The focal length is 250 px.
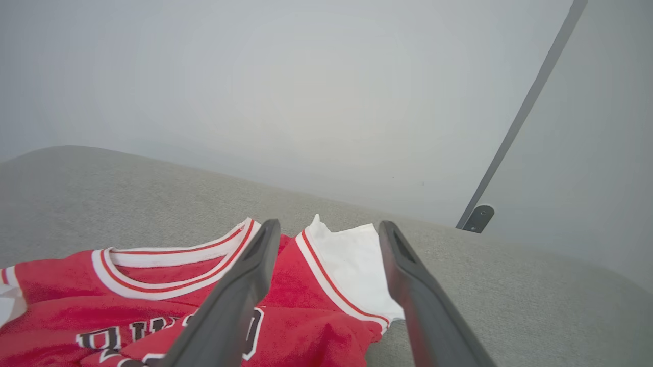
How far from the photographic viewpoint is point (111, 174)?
41.4cm

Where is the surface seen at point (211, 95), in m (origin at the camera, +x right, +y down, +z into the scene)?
(-0.235, -0.180, 0.518)

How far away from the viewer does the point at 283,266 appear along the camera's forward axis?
27.9 centimetres

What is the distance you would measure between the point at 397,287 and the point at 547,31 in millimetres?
460

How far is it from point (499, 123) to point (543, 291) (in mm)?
269

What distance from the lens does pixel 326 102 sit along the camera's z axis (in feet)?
1.544

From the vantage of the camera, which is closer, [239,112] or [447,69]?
[447,69]

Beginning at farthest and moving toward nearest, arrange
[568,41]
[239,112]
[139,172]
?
[239,112] → [139,172] → [568,41]

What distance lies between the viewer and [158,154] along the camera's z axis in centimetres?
65.1

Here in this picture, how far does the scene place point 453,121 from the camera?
43.6 centimetres

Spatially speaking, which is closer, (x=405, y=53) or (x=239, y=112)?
(x=405, y=53)

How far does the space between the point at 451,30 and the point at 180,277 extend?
476mm

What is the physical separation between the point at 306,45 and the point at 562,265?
1.667ft

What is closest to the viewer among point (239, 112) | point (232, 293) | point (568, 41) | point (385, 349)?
point (232, 293)

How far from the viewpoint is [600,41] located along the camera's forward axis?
0.333 metres

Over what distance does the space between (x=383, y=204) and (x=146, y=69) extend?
1.937 feet

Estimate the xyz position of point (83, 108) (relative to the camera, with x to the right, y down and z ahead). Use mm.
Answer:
(-598, -184, 600)

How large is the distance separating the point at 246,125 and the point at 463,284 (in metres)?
0.482

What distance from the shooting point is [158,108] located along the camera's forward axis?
22.46 inches

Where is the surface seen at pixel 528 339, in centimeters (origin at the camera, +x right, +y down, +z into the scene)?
(20.6, 16.0, 24.5)

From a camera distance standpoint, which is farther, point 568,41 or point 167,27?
point 167,27

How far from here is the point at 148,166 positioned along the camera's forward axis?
1.454ft

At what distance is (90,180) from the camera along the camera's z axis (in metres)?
0.395
